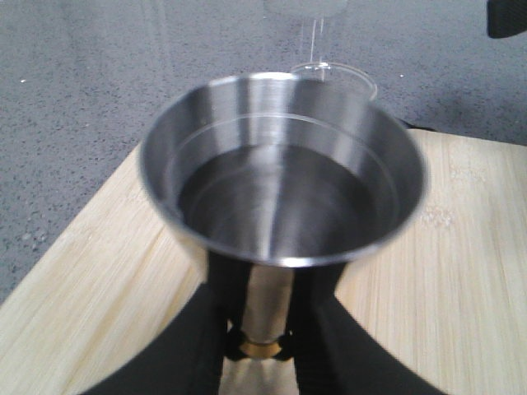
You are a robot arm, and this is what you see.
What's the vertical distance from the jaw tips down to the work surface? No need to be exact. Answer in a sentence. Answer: I'd estimate 8 cm.
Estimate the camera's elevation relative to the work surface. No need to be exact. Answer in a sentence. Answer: The camera is at 18 cm.
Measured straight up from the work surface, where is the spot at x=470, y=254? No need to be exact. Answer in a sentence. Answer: It's 2 cm up.
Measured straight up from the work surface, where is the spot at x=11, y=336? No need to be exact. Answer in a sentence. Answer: Its height is 2 cm.
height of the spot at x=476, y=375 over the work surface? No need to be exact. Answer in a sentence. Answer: Its height is 2 cm.
